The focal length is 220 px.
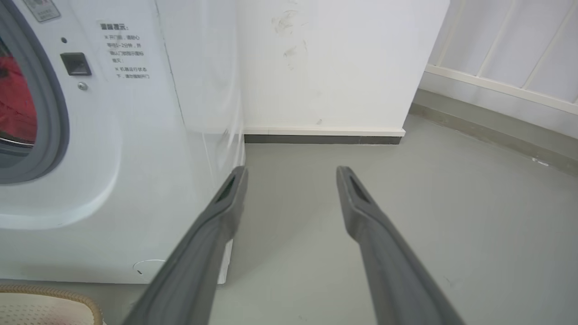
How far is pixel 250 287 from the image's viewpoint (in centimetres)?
51.0

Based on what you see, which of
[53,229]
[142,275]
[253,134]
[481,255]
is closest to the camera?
[53,229]

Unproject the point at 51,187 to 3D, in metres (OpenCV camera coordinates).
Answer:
(-0.351, 0.037, 0.317)

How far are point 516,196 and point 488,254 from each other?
355 mm

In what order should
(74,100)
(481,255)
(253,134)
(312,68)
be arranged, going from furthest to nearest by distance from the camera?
1. (253,134)
2. (312,68)
3. (481,255)
4. (74,100)

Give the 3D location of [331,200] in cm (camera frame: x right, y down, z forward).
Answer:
(13.9, 12.4, 73.1)

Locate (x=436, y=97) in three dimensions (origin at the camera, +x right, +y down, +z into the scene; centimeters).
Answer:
(90.8, -40.1, 136.7)

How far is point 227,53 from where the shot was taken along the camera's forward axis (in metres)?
0.502

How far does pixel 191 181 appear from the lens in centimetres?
29.8

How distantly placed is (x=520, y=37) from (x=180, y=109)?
161.2 cm

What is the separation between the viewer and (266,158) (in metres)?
0.897

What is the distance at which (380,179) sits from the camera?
2.698 feet

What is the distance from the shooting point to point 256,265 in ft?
1.815

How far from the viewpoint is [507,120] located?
1168 mm

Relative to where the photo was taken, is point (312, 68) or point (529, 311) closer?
point (529, 311)

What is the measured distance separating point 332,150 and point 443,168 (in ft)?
1.454

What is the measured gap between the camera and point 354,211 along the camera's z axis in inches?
3.44

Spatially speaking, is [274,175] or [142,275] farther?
[274,175]

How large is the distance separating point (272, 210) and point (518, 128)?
1.340 m

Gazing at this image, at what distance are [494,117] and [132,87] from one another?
1609mm

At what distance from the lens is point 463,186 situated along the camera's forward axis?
0.811 meters

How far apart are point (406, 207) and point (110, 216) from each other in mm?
759
